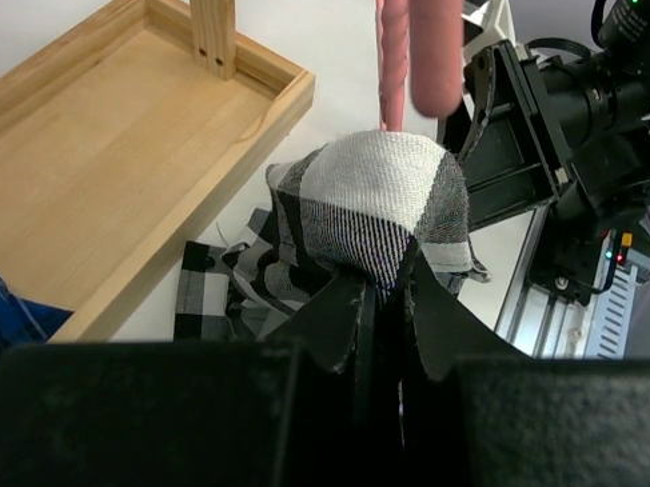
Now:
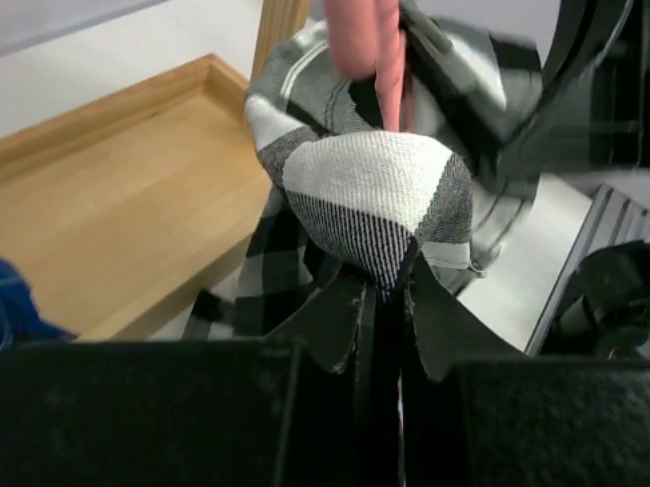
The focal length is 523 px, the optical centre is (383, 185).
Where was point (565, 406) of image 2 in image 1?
on the gripper
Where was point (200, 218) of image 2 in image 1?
[171, 166]
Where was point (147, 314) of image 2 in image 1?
[135, 280]
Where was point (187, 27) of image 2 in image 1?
out of view
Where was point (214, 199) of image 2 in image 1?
[181, 144]
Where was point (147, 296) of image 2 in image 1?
[130, 263]
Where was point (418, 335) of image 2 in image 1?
on the gripper
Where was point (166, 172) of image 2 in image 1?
[124, 124]
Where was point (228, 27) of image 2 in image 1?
out of view
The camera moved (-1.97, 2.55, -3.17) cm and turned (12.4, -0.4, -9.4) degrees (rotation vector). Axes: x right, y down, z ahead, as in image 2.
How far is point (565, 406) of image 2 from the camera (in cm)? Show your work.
In image 1: it moves with the camera, so can't triangulate
Estimated depth ≈ 3.1 cm
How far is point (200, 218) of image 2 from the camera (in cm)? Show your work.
In image 1: (171, 166)
Lens distortion: small
With the camera's turn undone = (171, 166) rotated by (-12.4, 0.4, 9.4) degrees = (170, 245)
Shift in x = 170 − 200 = -30 px
Pixels from centre = 170 − 383 = -213 px
Depth = (focal length × move right − pixels from centre × move ahead) / shift = (523 × (-1.97) − (-213) × (-3.17)) / (-30) = (-1030.31 − 675.21) / (-30) = -1705.52 / (-30) = 56.9 cm
